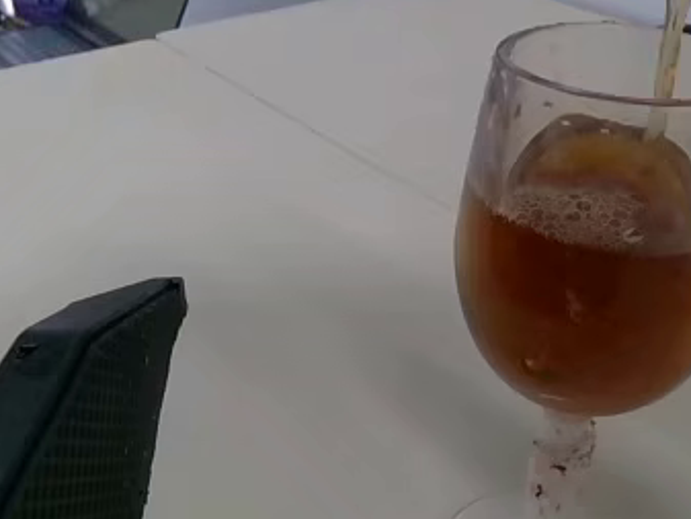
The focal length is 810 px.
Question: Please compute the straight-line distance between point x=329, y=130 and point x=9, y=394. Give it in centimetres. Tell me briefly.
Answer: roughly 49.0 centimetres

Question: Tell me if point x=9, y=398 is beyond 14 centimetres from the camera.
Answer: no

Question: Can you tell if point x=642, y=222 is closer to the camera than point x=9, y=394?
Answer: no

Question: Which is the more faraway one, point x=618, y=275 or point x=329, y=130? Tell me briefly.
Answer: The farther one is point x=329, y=130.

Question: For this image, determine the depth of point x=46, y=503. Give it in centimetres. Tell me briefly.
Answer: It's 6.5 centimetres away.

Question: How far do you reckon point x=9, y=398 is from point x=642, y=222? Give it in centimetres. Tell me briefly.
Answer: That's roughly 13.1 centimetres.

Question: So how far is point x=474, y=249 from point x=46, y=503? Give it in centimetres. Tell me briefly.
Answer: Best guess: 13.6 centimetres.

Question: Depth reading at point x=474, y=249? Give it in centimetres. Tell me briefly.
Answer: 18.8 centimetres.

